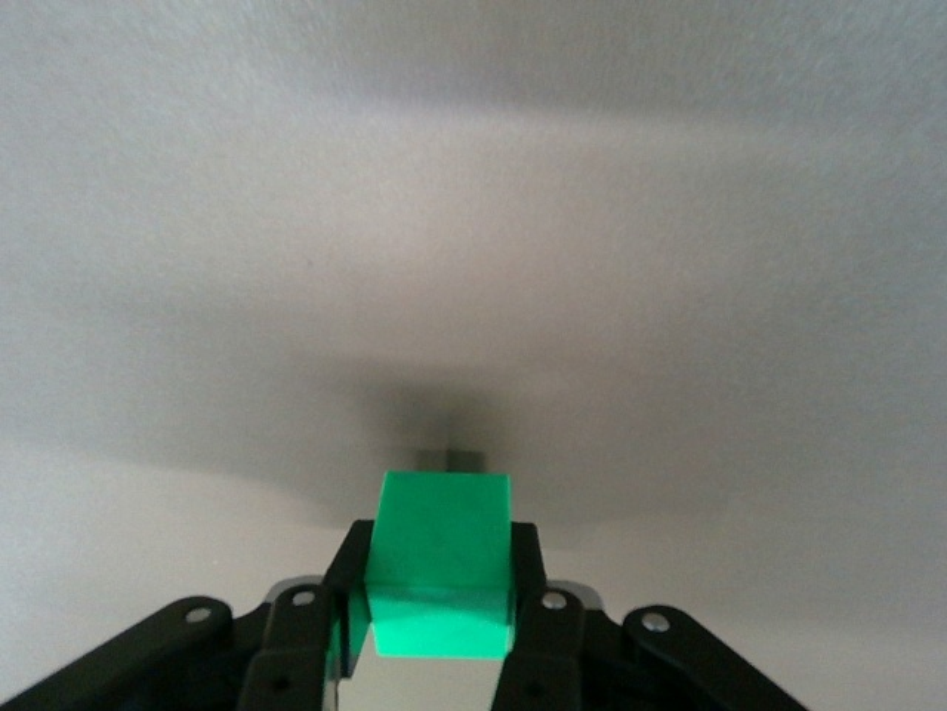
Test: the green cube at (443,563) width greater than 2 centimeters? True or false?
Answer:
True
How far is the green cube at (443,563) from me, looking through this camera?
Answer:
Around 5.3 inches
